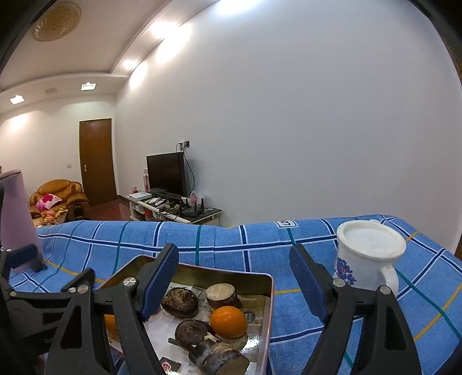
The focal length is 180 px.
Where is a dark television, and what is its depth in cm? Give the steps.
Position in the image: (166, 168)
Edges: (164, 153), (168, 193)
Size in pixels = √((168 - 164)² + (193 - 153)²) = 40 px
Actual size ≈ 44.1 cm
Distance from the camera = focal length × actual size / size in pixels = 180 × 44.1 / 40 = 198.4 cm
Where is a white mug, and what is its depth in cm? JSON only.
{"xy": [369, 246], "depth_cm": 15.3}
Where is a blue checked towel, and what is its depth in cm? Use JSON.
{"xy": [103, 246], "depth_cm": 27.1}
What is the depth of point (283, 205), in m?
1.253
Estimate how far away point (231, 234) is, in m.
0.290
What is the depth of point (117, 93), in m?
3.215
